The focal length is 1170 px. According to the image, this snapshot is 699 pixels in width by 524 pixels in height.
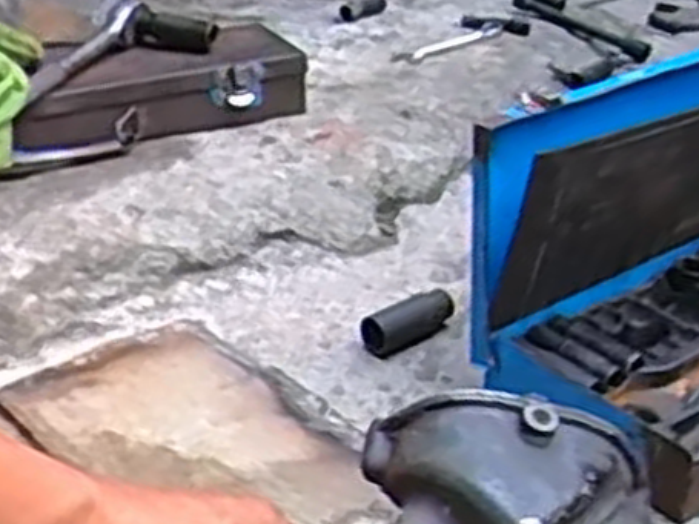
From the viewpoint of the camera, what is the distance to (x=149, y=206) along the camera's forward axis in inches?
32.13

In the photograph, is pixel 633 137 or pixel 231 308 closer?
pixel 633 137

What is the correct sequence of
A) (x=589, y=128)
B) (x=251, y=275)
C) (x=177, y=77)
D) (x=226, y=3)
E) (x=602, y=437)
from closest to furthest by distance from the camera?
(x=602, y=437), (x=589, y=128), (x=251, y=275), (x=177, y=77), (x=226, y=3)

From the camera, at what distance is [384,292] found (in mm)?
814

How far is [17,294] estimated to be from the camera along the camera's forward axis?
0.734 m

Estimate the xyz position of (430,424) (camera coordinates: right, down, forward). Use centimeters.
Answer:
(3.2, 6.4, 45.6)

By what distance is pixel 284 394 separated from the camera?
0.682m

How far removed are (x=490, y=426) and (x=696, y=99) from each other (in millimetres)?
334

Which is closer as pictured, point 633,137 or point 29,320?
point 633,137

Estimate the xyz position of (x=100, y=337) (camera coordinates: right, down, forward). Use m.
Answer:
(-0.154, 0.047, 0.743)

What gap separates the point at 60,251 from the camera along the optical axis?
770 millimetres

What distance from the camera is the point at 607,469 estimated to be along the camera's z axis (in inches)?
17.76

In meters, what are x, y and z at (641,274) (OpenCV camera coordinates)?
(0.194, 0.008, 0.767)

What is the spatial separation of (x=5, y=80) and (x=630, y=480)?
1.779 ft

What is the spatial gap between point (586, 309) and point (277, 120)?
0.335m

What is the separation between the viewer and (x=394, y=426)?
46.9 centimetres

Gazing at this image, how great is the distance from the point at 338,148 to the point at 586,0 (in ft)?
2.106

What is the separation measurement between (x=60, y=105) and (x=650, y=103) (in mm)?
449

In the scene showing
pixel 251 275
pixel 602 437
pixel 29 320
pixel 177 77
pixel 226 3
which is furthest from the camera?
pixel 226 3

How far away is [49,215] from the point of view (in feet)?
2.646

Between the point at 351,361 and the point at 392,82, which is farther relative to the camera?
the point at 392,82

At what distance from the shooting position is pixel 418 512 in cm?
43.5

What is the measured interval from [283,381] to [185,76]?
342 millimetres
